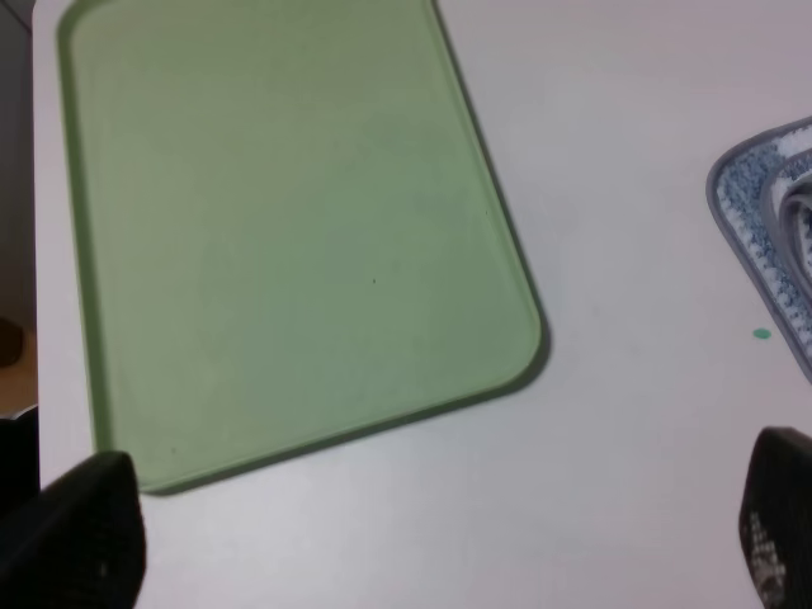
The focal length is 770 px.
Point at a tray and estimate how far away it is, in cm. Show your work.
Position in the image: (293, 229)
Edge pixels: (75, 252), (501, 207)
Size in the image = sqrt((501 - 75)^2 + (252 - 207)^2) = 428 px
Real size ≈ 27.8 cm
Depth = focal length * real size / size in the image = 770 * 27.8 / 428 = 50.0 cm
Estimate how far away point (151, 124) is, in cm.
53.9
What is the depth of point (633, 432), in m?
0.407
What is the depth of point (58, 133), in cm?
55.3
